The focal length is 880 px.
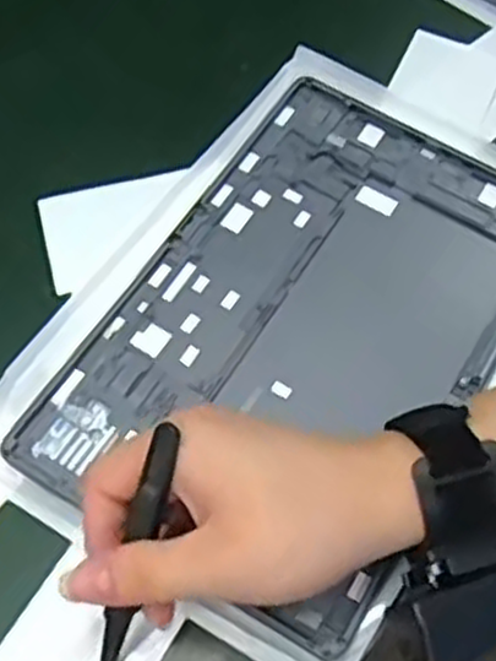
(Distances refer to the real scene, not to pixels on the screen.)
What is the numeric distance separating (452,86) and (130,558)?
12.94 inches

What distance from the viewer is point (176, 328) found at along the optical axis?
1.385 ft

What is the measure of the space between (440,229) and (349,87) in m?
0.10

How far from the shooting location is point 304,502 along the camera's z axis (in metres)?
0.31

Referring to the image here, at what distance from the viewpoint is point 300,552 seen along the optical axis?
1.012 ft

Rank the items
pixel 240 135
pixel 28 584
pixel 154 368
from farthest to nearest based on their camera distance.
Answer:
pixel 240 135, pixel 154 368, pixel 28 584

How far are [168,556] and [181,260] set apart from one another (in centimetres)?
16.9

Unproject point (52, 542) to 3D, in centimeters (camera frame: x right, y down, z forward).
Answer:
(-7.9, 8.6, 37.8)

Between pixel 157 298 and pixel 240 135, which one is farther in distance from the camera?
pixel 240 135

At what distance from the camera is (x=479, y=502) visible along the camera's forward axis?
320 mm

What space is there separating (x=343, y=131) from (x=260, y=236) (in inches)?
3.18

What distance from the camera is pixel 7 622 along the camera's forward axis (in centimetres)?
36.9

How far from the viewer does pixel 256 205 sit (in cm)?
45.4

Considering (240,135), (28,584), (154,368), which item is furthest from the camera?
(240,135)

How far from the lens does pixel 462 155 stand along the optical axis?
18.03 inches

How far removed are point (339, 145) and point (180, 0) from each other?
0.438 feet

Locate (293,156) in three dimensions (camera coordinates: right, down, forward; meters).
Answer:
(0.025, -0.093, 0.466)

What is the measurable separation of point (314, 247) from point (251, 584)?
18.9cm

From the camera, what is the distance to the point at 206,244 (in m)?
0.44

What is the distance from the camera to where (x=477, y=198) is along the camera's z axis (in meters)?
0.46

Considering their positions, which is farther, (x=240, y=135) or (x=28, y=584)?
(x=240, y=135)

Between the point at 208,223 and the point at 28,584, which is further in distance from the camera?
the point at 208,223

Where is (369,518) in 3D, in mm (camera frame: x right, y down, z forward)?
(44, 66, 314)
